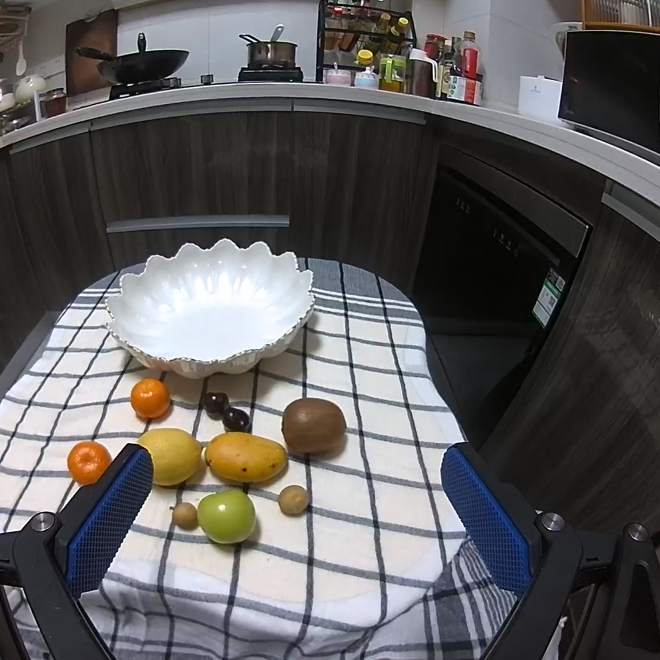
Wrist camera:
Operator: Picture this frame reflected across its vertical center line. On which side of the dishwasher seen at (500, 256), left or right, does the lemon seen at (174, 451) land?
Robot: Right.
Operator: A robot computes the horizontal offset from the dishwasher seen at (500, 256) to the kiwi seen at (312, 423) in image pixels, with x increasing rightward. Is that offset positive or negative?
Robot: Negative.
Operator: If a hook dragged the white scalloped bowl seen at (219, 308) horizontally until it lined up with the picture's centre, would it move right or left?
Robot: Right.
